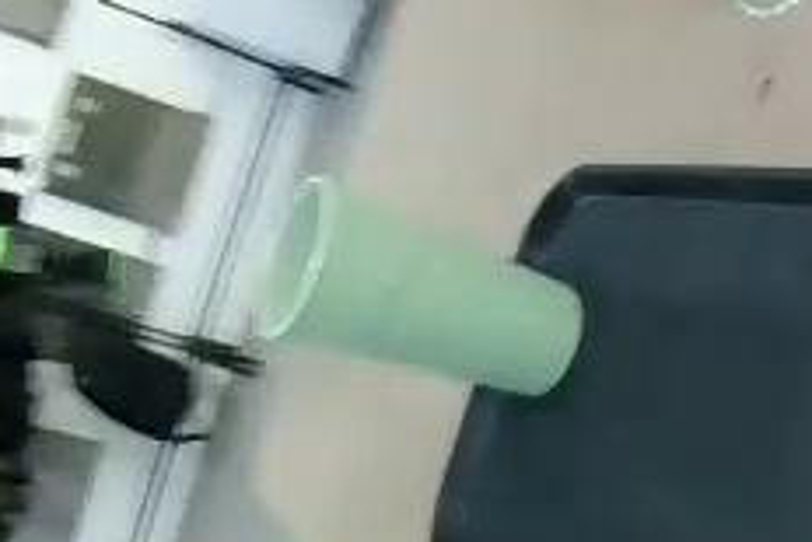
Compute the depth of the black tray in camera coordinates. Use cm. 58.1 cm
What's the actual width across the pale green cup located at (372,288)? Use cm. 6.8 cm
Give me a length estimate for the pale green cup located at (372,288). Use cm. 16.7 cm
